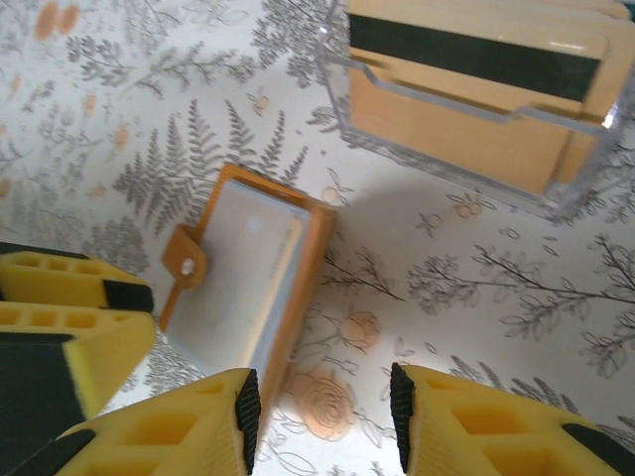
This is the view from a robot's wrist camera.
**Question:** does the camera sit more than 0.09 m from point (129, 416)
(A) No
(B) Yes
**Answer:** A

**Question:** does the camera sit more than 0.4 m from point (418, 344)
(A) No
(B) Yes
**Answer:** A

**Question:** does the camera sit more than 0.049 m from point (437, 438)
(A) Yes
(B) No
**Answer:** A

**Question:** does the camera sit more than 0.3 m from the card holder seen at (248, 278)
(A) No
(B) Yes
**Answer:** A

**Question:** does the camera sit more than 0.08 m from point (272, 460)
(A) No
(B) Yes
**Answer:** B

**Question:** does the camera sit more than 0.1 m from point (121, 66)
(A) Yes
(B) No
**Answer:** A

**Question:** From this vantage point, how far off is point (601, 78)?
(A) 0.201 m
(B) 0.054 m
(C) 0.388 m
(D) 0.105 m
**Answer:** D

